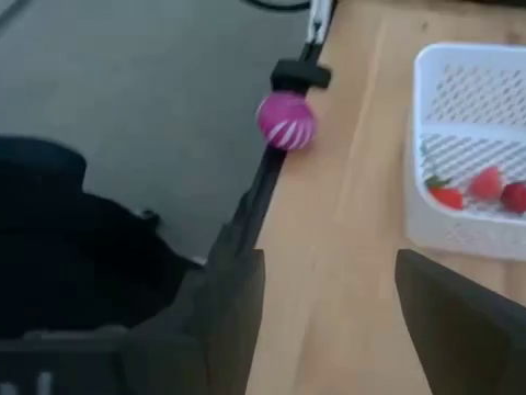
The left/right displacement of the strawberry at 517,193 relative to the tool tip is 16.0 cm to the right.
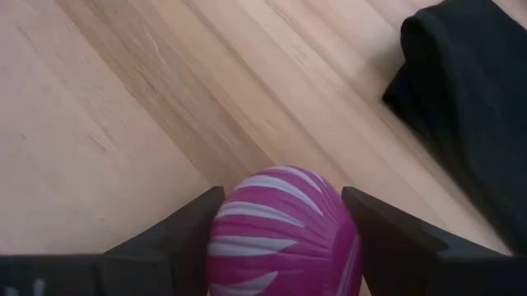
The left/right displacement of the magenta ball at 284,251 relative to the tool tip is 0.4 cm to the left.
